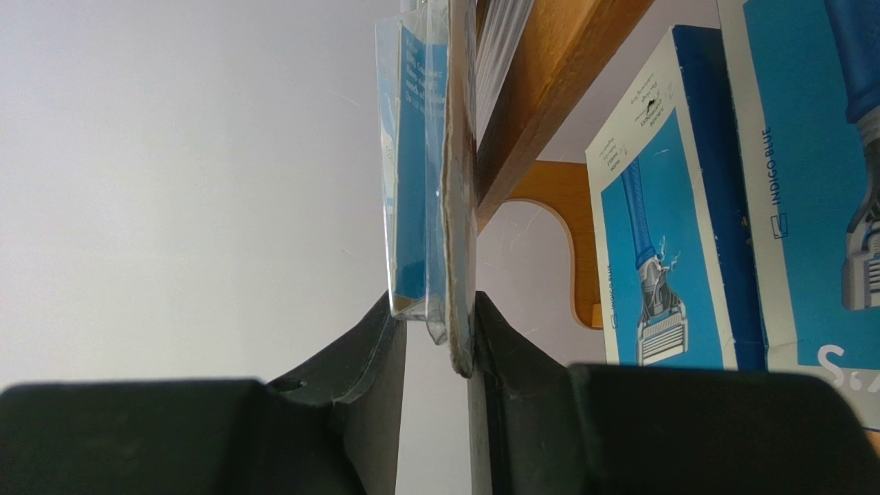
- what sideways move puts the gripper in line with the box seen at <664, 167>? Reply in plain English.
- 0.118 metres right to line up with the box seen at <664, 167>.
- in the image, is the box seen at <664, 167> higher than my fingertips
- Yes.
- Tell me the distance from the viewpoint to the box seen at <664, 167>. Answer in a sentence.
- It's roughly 0.225 metres from the lens.
